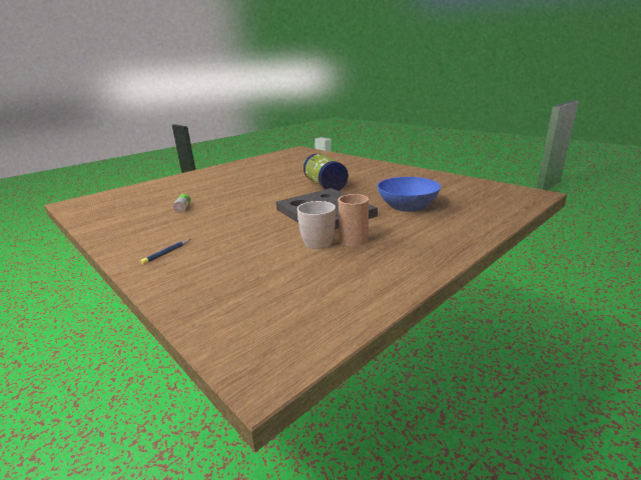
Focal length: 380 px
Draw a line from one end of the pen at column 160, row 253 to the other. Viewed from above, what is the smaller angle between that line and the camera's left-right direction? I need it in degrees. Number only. 57
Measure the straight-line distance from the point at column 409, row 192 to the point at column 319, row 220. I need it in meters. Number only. 0.302
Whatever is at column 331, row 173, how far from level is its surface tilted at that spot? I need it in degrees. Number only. 90
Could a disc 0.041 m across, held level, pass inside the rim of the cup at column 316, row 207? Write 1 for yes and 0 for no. 1
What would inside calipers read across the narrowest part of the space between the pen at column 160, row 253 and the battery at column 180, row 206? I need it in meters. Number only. 0.157
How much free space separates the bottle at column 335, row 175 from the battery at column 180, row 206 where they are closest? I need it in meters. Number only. 0.277
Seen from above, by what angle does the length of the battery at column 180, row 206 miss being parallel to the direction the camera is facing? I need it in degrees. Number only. 4
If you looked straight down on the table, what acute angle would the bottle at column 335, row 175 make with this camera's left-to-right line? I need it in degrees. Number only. 66
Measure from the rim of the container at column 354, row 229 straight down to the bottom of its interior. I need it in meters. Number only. 0.070
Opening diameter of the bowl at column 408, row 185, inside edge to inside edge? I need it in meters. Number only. 0.120
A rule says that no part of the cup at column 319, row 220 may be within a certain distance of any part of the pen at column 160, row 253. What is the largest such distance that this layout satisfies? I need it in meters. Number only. 0.197
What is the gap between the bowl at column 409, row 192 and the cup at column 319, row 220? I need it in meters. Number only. 0.150
